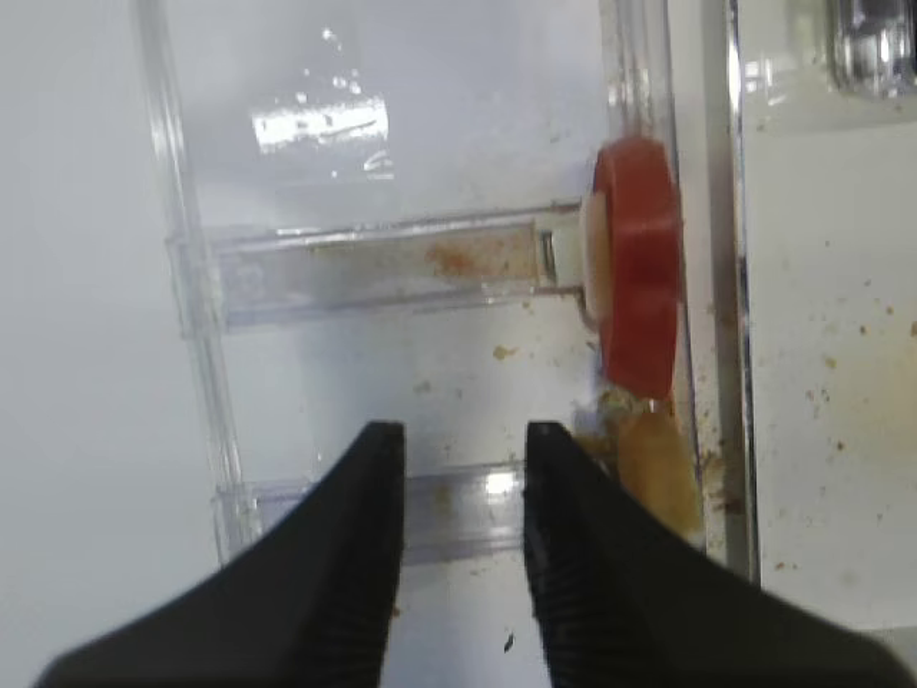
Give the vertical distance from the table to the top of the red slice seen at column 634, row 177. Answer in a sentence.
Measured up from the table, the highest point of the red slice seen at column 634, row 177 is at 7.1 centimeters.
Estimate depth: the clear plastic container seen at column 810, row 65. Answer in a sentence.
The distance between the camera and the clear plastic container seen at column 810, row 65 comes out to 25.1 centimeters.
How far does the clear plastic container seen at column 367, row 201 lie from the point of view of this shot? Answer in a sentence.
The clear plastic container seen at column 367, row 201 has a depth from the camera of 26.2 centimeters.
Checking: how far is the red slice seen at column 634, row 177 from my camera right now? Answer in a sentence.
The red slice seen at column 634, row 177 has a depth from the camera of 19.5 centimeters.
